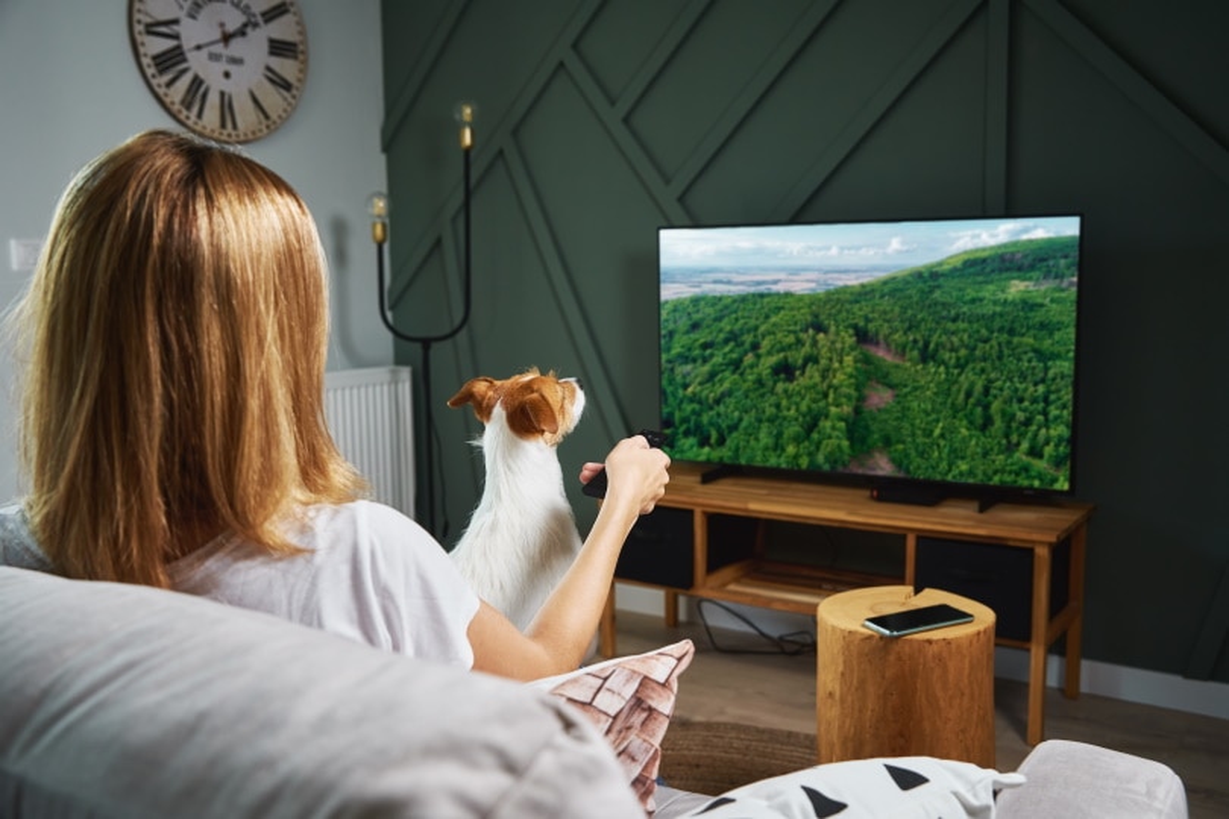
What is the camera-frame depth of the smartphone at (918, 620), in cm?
222.1
